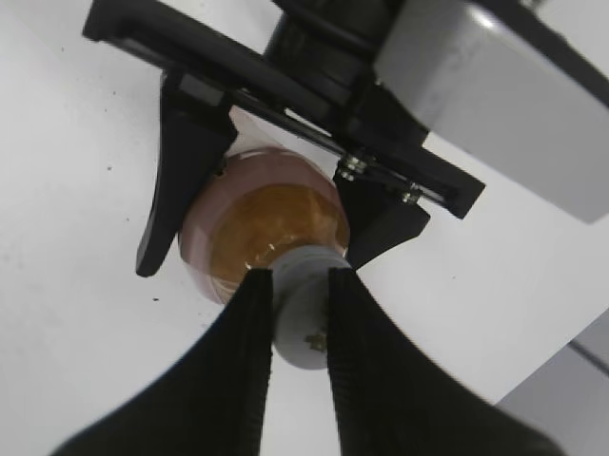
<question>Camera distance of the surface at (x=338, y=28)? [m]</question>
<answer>~0.124 metres</answer>
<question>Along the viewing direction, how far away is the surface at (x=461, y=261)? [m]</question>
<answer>~0.407 metres</answer>
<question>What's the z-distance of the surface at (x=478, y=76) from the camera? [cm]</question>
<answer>~7.9 centimetres</answer>
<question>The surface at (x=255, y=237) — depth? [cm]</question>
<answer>~13.8 centimetres</answer>
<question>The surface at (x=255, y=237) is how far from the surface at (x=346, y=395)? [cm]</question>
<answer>~5.8 centimetres</answer>
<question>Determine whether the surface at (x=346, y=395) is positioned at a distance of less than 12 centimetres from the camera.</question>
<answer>yes</answer>
